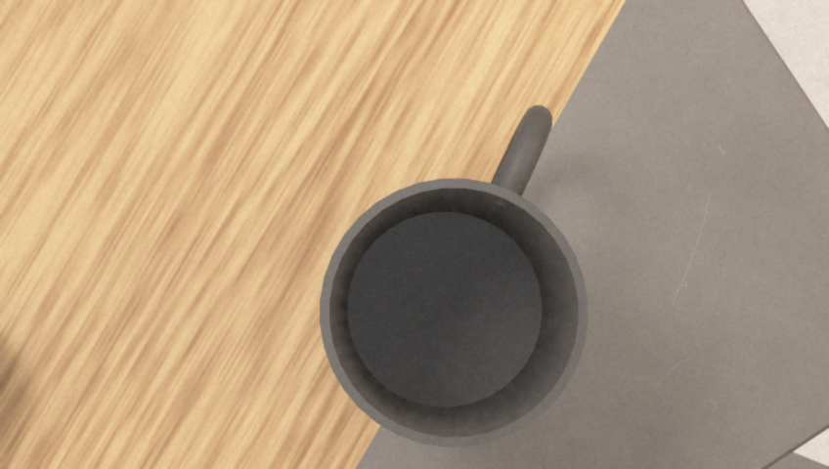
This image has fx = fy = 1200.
Estimate how far from the lens the surface at (410, 226) is. (in inches)
18.6

Camera distance of the mug at (457, 304)? (in inches)
18.5

Estimate the real-world distance between the mug at (457, 304) and the surface at (430, 410). (in inches)
1.8

Find the depth of the surface at (721, 200). (in inches)
18.8

How far away does the surface at (430, 410) sit from the point where this was shot? (in inches)
17.6

How distant is the surface at (528, 306) from the surface at (410, 226)? (in inches)
2.2

The surface at (493, 283): less than 46 in from camera?
Yep

